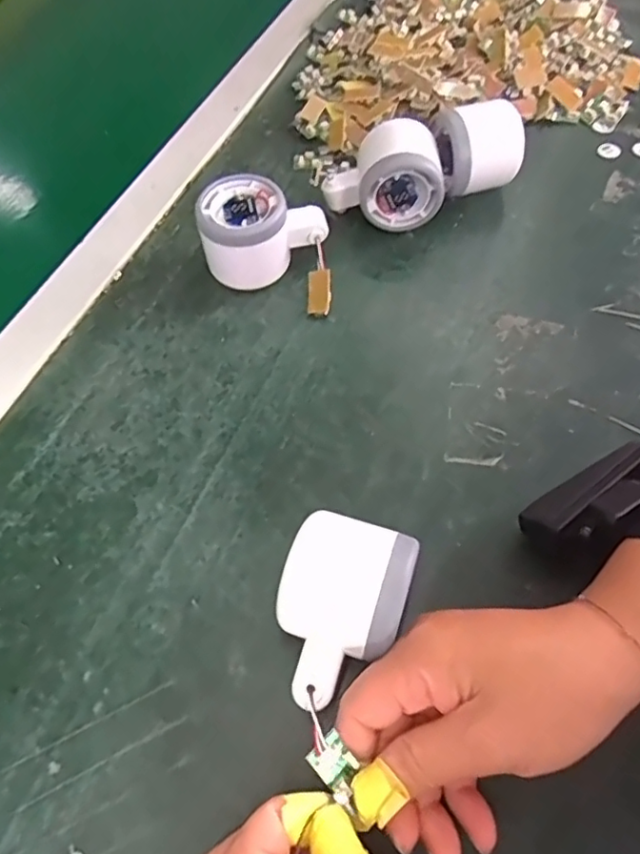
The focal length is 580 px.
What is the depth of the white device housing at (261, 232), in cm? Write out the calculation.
Edge pixels: (197, 230), (329, 230)
Real size ≈ 9.0 cm
Size in pixels = 329 - 197 = 132 px
Depth = focal length * real size / size in pixels = 580 * 9.0 / 132 = 39.5 cm
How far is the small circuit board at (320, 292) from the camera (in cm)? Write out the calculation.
Edge pixels: (320, 268), (319, 317)
Real size ≈ 3.3 cm
Size in pixels = sqrt((320 - 319)^2 + (317 - 268)^2) = 49 px
Depth = focal length * real size / size in pixels = 580 * 3.3 / 49 = 39.1 cm
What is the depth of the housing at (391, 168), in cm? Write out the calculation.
Edge pixels: (321, 187), (446, 188)
Real size ≈ 8.9 cm
Size in pixels = sqrt((446 - 321)^2 + (188 - 187)^2) = 125 px
Depth = focal length * real size / size in pixels = 580 * 8.9 / 125 = 41.3 cm
